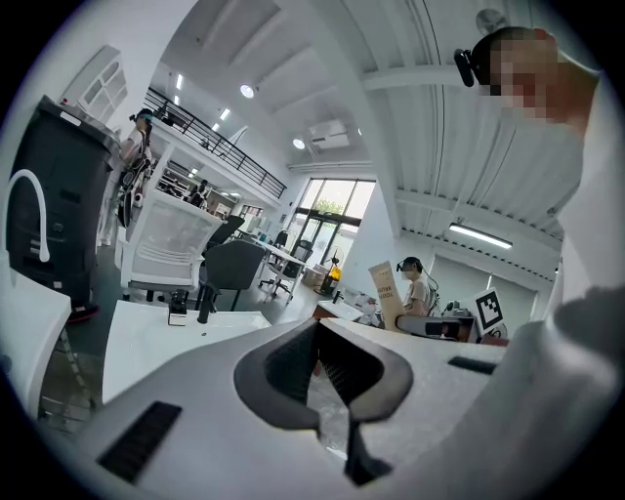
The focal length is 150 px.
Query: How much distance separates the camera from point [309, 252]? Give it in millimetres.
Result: About 2772 mm
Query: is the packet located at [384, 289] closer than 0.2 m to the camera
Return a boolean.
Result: False
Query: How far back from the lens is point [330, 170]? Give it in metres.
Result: About 5.590 m
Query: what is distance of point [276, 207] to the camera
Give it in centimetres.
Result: About 647.1 cm
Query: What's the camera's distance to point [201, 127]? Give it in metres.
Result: About 3.380 m
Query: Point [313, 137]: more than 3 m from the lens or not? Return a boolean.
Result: True
